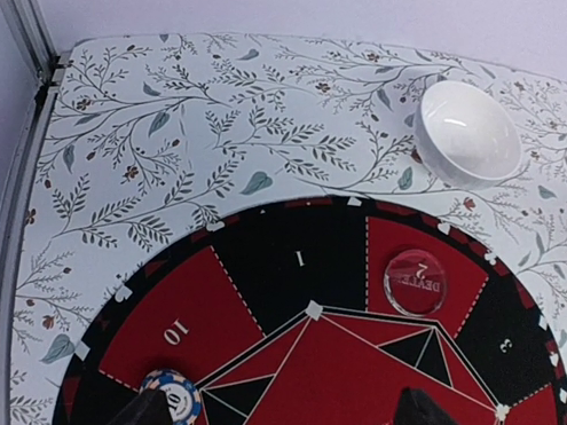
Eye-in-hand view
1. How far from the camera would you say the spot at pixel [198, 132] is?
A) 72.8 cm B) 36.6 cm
B
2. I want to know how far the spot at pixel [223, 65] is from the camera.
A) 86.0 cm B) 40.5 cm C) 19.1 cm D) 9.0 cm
B
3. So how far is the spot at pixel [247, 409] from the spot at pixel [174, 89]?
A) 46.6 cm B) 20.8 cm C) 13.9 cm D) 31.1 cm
D
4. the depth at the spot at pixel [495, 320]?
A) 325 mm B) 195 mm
A
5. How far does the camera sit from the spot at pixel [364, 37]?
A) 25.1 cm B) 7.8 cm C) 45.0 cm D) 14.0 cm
C
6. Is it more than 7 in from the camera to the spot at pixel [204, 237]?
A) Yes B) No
A
